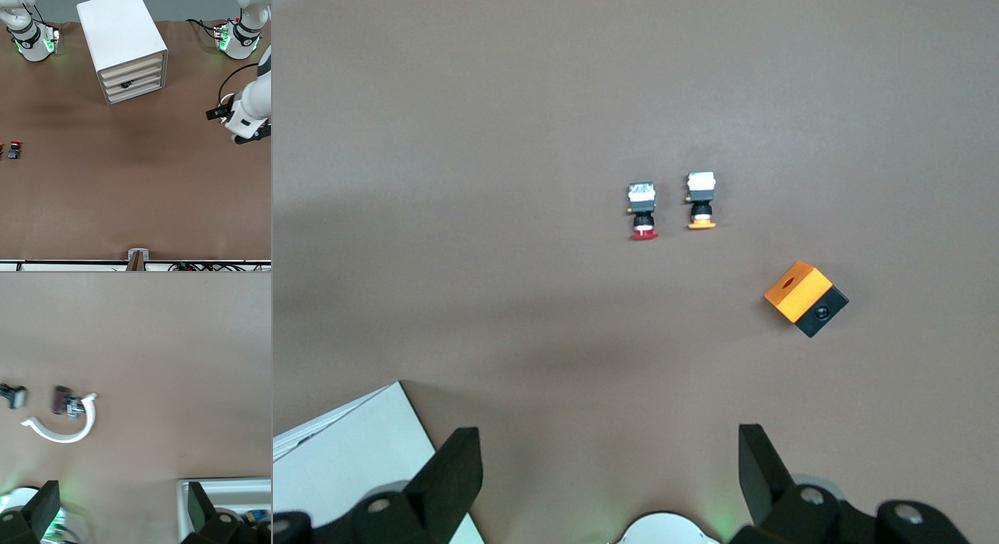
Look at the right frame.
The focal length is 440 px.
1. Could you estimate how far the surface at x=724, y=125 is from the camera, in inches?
24.0 inches, roughly.
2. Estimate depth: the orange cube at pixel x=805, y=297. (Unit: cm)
56.8 centimetres.
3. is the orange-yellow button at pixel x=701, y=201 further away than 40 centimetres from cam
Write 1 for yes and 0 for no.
1
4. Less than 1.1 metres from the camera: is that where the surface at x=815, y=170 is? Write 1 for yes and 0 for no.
1
